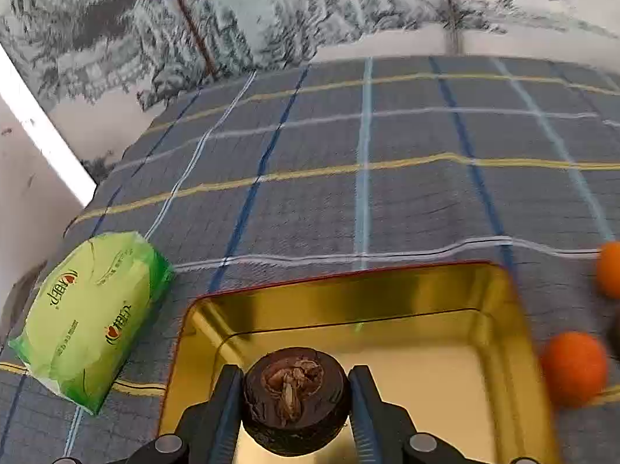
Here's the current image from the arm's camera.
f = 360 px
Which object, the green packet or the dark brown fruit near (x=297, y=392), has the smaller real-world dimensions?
The dark brown fruit.

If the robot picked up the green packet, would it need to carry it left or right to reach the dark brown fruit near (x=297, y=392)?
Right.

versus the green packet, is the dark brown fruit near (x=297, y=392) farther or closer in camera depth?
Closer.

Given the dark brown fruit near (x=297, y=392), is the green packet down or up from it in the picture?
Up.

